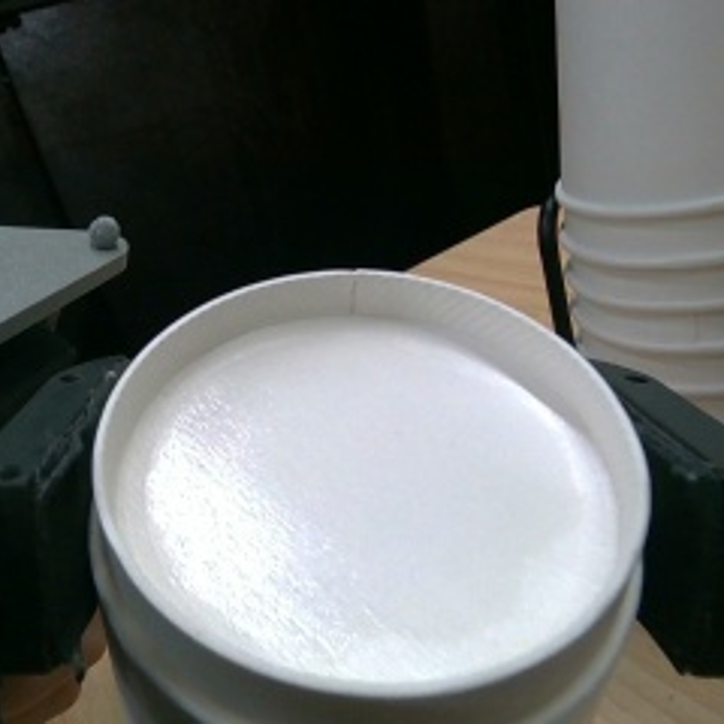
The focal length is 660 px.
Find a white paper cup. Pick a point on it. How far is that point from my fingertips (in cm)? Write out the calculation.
Where the fingertips would meet: at (340, 399), depth ≈ 11.2 cm
White paper cup: at (372, 460), depth ≈ 7.5 cm
Ahead = object depth − fingertip depth = 7.5 − 11.2 = -3.7 cm
Right of the fingertips ≈ 0.1 cm
Down from the fingertips ≈ 0.5 cm
Total distance = √(ahead² + right² + down²) = √((-3.7)² + 0.1² + 0.5²) = 3.7 cm
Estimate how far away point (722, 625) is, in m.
0.069
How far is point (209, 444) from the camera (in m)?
0.075
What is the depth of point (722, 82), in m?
0.168
